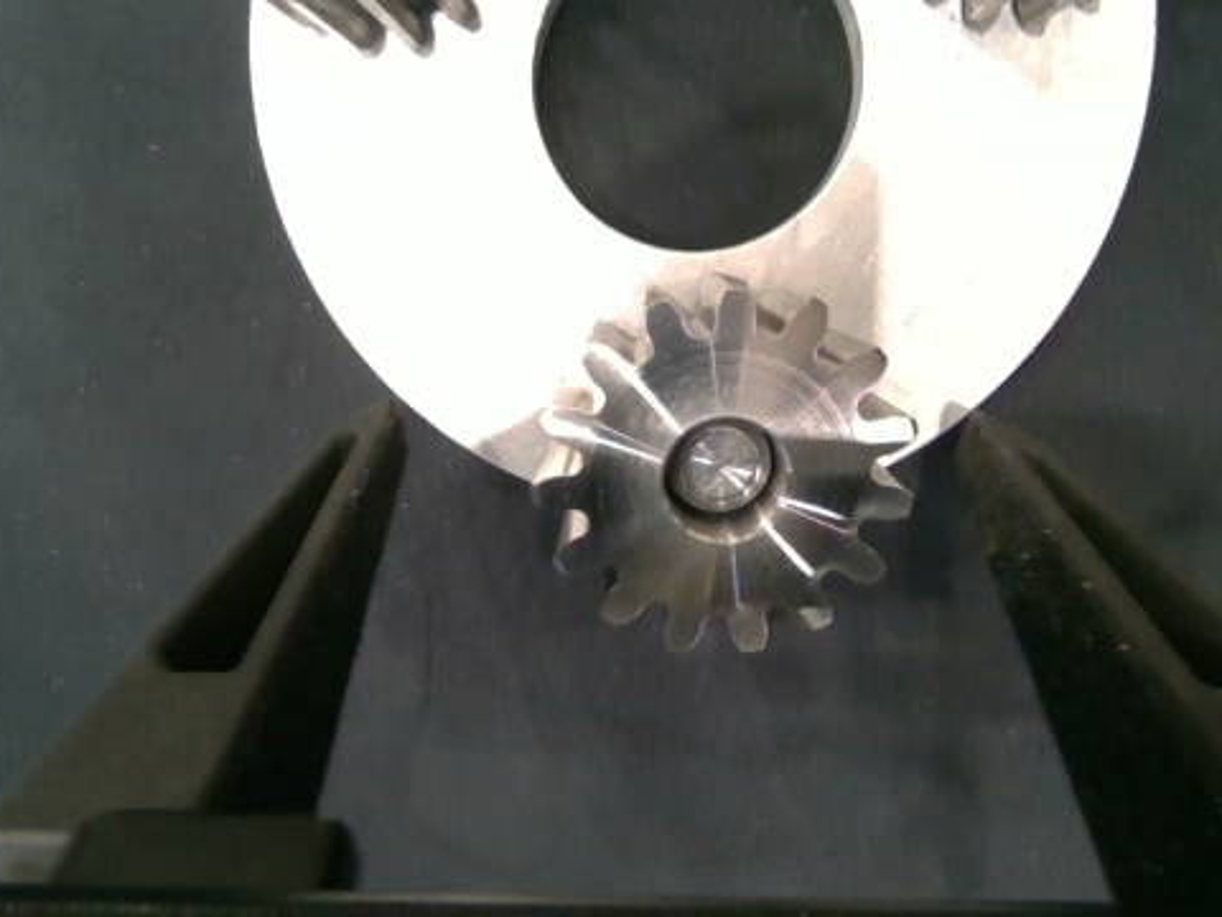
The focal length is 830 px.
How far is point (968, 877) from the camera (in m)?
0.167
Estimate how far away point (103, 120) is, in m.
0.138
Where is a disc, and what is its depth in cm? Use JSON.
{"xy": [469, 271], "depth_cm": 13.7}
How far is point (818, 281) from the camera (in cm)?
13.5
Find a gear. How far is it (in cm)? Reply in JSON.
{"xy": [719, 480], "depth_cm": 11.0}
